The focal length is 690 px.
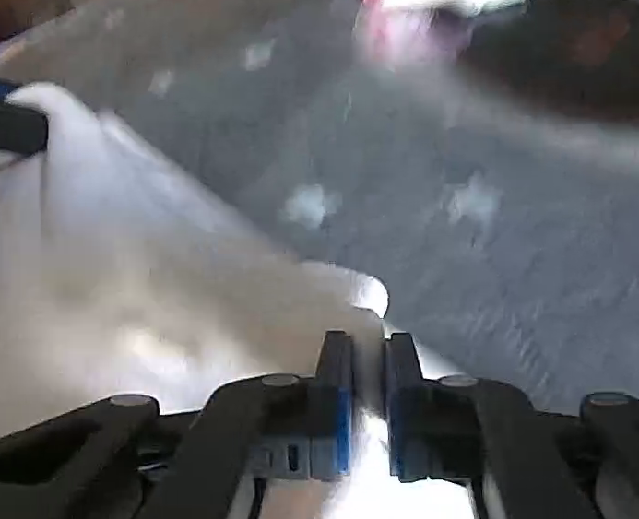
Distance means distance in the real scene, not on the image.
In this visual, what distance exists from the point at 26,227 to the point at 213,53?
0.773 feet

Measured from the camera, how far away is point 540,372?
0.217 m

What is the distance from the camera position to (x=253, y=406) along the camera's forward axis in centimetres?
8.9

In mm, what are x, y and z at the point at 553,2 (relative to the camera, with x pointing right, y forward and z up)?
(171, 456, 187)

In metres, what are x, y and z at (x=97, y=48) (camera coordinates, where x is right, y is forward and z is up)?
(-0.152, 0.429, 0.138)

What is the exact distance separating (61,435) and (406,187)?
23.4 cm

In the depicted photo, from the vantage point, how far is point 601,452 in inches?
3.01

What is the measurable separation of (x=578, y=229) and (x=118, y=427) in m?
0.230

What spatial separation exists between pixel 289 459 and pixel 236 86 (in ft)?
1.012

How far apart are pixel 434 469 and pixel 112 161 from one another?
15.8cm

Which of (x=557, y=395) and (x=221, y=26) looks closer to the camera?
(x=557, y=395)

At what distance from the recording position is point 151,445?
8.3cm

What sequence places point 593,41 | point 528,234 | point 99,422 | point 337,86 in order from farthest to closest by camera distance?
point 593,41 → point 337,86 → point 528,234 → point 99,422

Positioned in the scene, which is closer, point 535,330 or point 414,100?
point 535,330

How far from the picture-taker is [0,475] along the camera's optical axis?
71mm

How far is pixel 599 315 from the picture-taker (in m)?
0.233

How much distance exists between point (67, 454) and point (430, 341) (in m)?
0.168

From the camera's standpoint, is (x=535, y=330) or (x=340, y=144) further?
(x=340, y=144)

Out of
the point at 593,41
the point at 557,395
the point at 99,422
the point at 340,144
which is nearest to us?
the point at 99,422

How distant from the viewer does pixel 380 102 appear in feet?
1.153

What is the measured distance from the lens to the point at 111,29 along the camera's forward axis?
45.3 centimetres

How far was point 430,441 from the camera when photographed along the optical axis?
0.093 meters

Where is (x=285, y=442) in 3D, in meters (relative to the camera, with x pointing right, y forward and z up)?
(-0.005, 0.093, -0.026)
